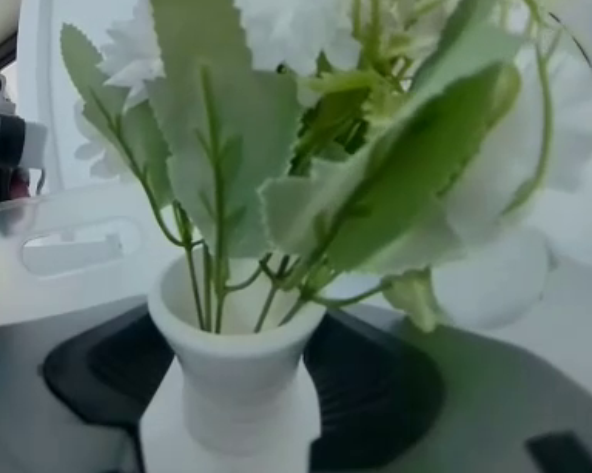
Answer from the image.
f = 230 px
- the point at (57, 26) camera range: 25 centimetres
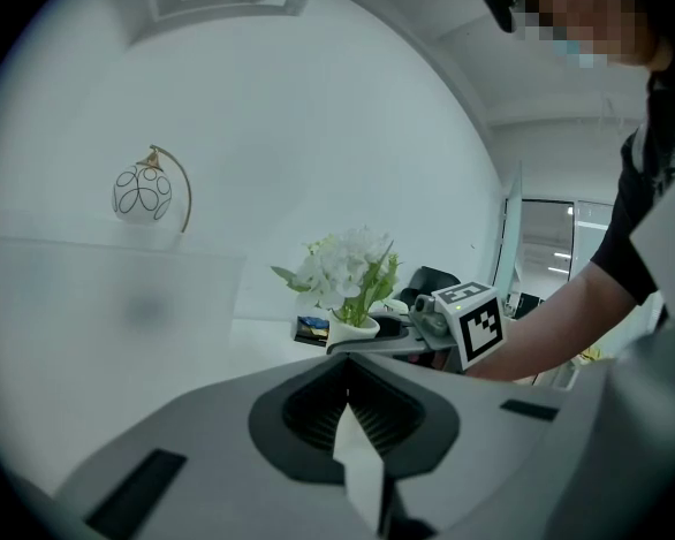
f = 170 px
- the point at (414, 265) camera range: 86 centimetres
